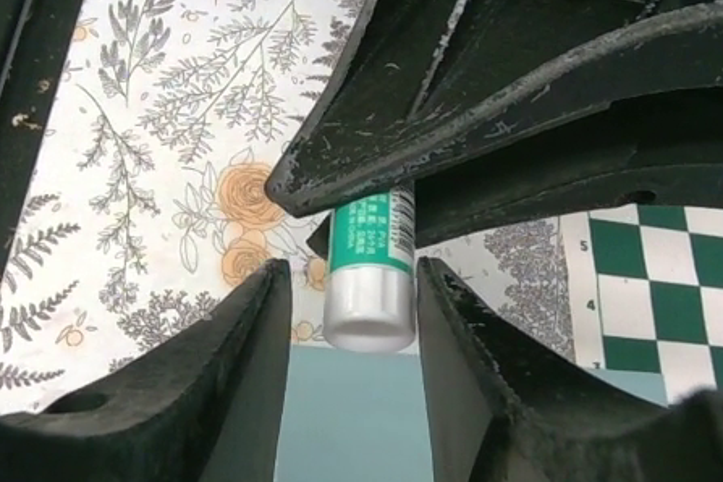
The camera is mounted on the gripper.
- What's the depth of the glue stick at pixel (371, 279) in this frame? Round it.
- About 14 cm.
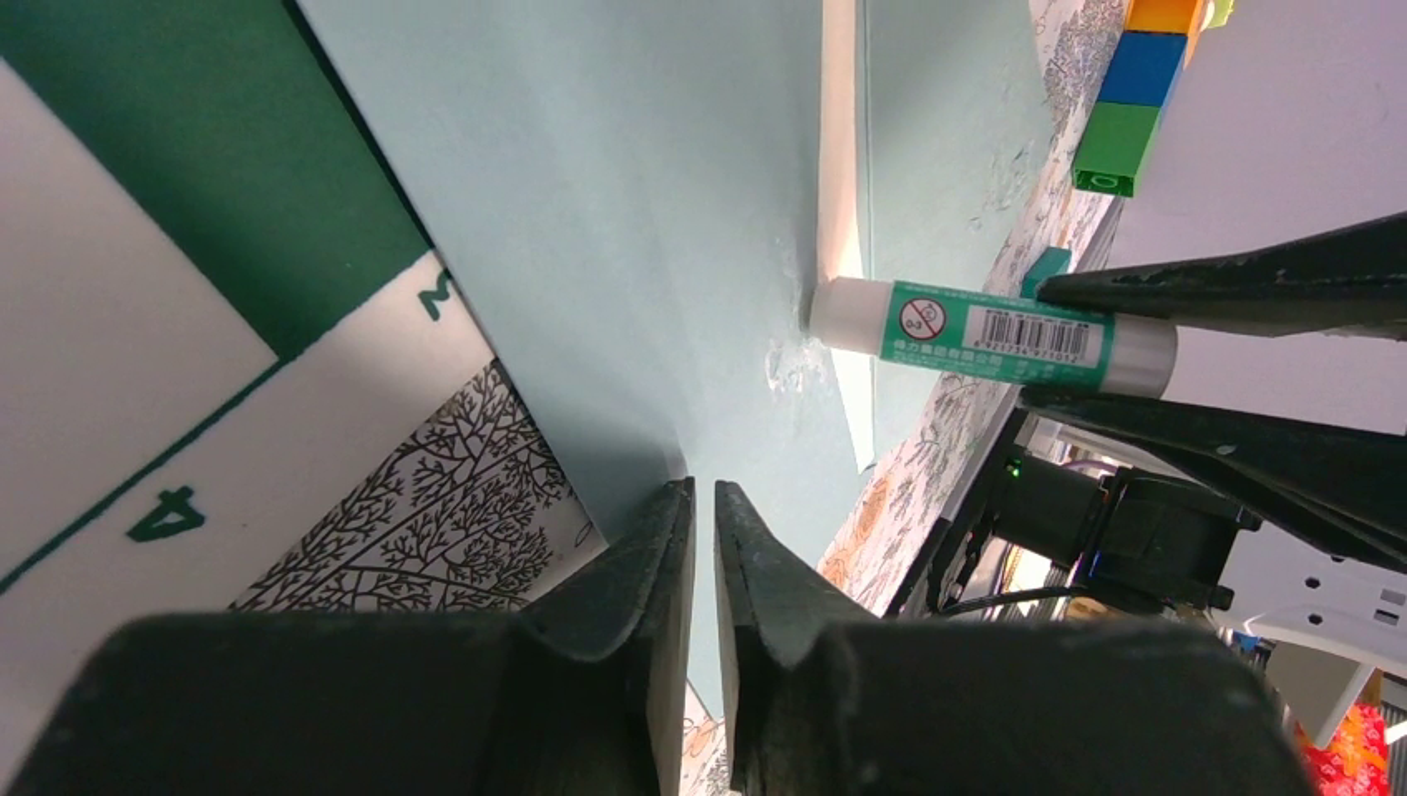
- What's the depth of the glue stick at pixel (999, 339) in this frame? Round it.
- About 16 cm.
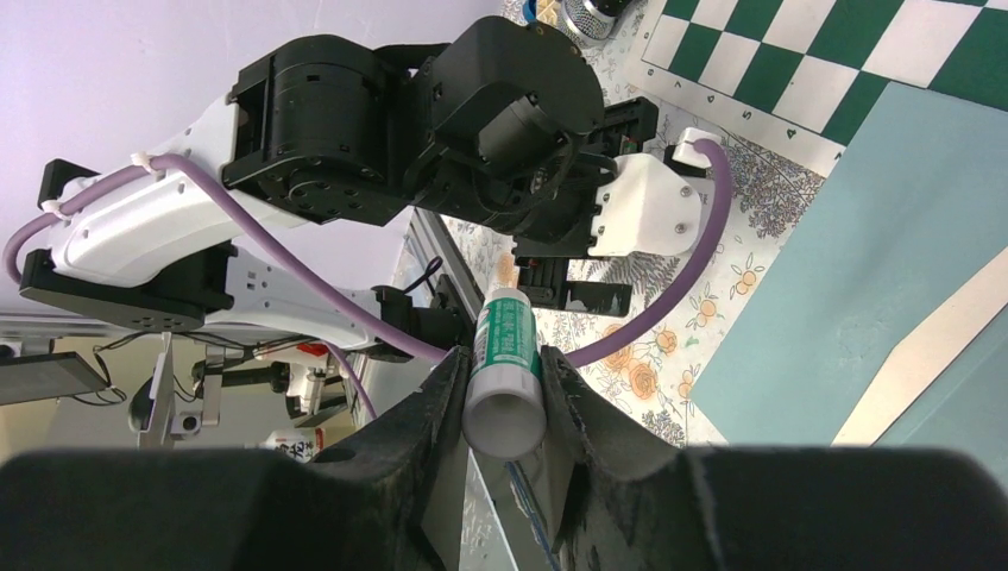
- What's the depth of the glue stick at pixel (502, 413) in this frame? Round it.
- About 12 cm.
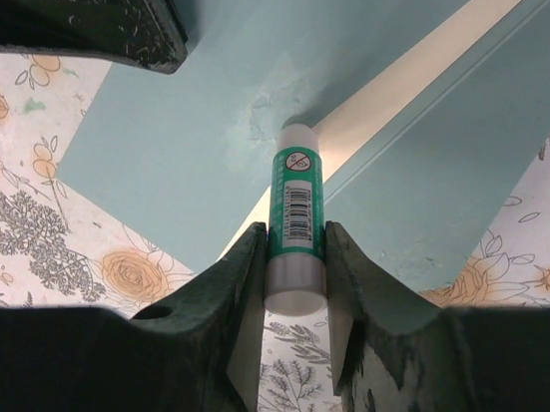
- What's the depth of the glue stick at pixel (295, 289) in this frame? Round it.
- About 12 cm.
